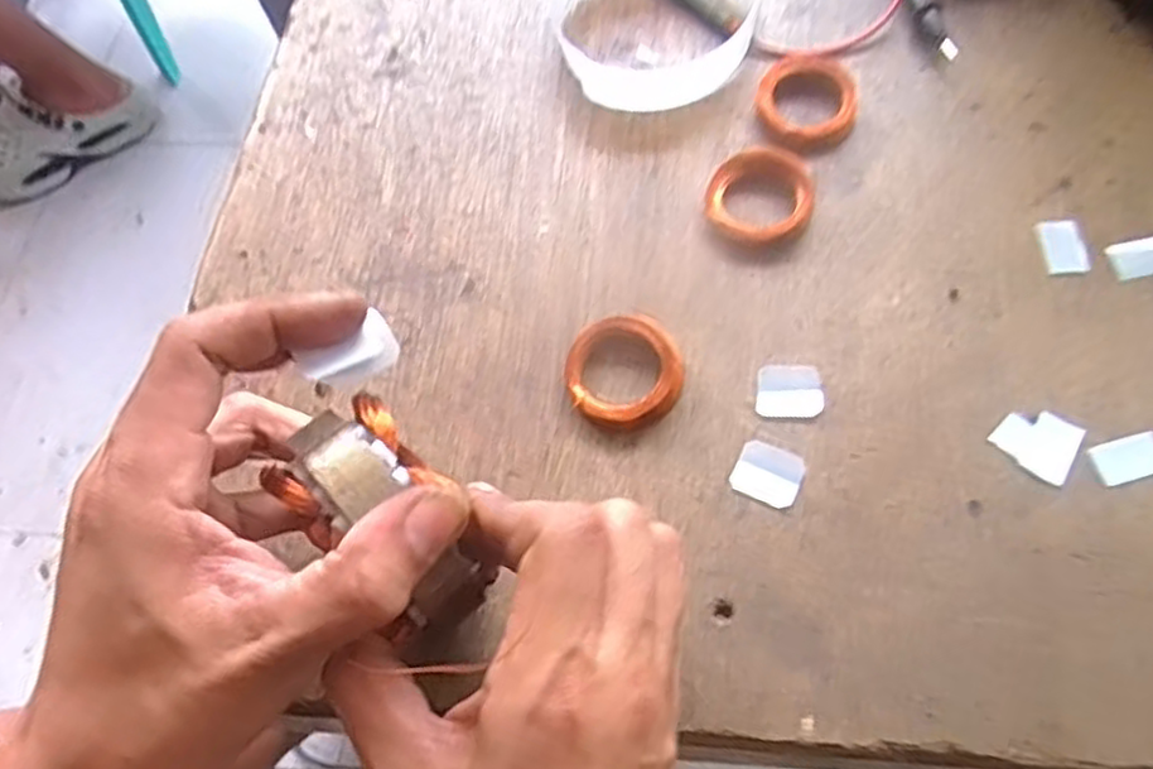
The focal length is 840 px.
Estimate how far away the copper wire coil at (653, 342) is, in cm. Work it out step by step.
Edges: (563, 371), (685, 371)
True span: about 4.7 cm
Apparent span = 685 - 563 = 122 px
Depth = focal length * true span / apparent span = 840 * 4.7 / 122 = 32.4 cm
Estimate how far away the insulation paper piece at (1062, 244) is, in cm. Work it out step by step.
Edges: (1055, 220), (1071, 274)
True span: about 2.3 cm
Apparent span = sqrt((1071 - 1055)^2 + (274 - 220)^2) = 56 px
Depth = focal length * true span / apparent span = 840 * 2.3 / 56 = 34.5 cm
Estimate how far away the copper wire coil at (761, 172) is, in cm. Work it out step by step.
Edges: (704, 195), (815, 195)
True span: about 4.7 cm
Apparent span = 815 - 704 = 111 px
Depth = focal length * true span / apparent span = 840 * 4.7 / 111 = 35.6 cm
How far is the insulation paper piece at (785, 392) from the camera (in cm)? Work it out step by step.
Edges: (755, 394), (824, 394)
True span: about 2.7 cm
Apparent span = 824 - 755 = 69 px
Depth = focal length * true span / apparent span = 840 * 2.7 / 69 = 32.9 cm
